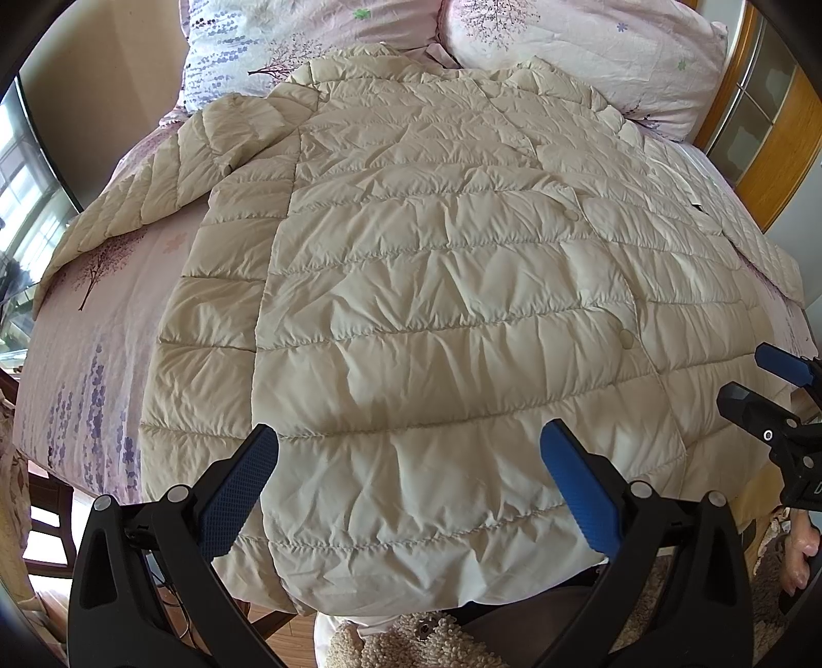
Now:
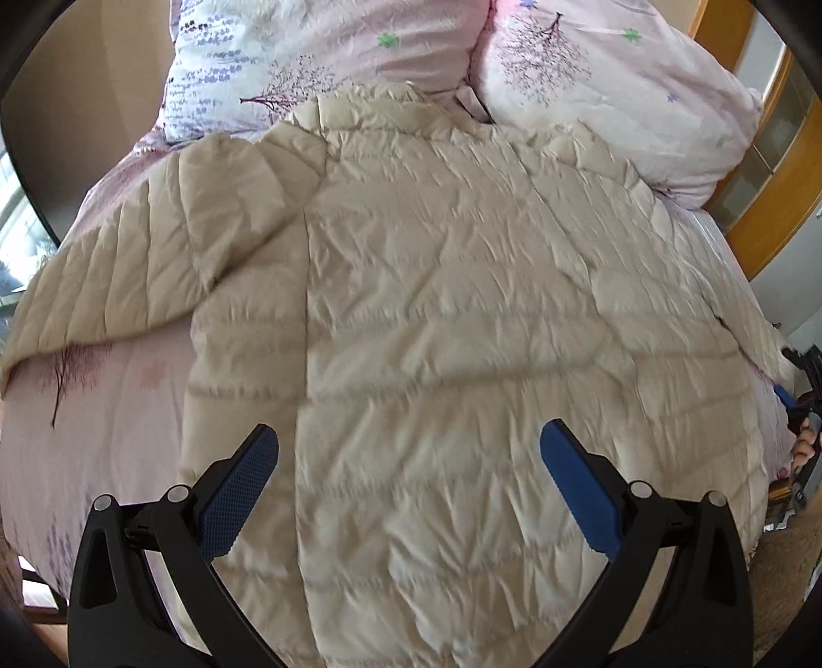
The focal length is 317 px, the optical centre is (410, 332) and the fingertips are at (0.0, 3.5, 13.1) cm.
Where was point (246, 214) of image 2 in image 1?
[255, 132]
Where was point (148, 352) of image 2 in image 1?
[173, 230]
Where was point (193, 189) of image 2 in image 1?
[214, 124]
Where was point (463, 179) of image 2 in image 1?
[427, 101]
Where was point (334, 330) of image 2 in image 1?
[313, 181]
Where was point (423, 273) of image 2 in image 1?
[383, 146]
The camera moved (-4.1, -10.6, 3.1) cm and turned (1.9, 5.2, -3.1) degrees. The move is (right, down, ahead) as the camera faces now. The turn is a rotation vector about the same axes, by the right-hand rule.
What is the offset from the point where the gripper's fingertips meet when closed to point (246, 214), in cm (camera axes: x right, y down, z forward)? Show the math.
Same point in image 1: (255, 132)
Lens distortion: too large to triangulate
Depth ≈ 18.8 cm
Right of the camera ≈ -11.4 cm
Down from the camera ≈ -8.3 cm
From the fingertips = (right, down, depth) − fingertips = (-11.4, -8.3, 18.8) − (0.0, 3.5, 13.1) = (-11.4, -11.8, 5.7) cm
Between the fingers? no
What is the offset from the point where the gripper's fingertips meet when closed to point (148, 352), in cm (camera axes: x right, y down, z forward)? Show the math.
Same point in image 1: (173, 230)
Lens distortion: too large to triangulate
Depth ≈ 16.0 cm
Right of the camera ≈ -17.7 cm
Down from the camera ≈ 1.4 cm
From the fingertips = (right, down, depth) − fingertips = (-17.7, 1.4, 16.0) − (0.0, 3.5, 13.1) = (-17.7, -2.1, 2.9) cm
Between the fingers? no
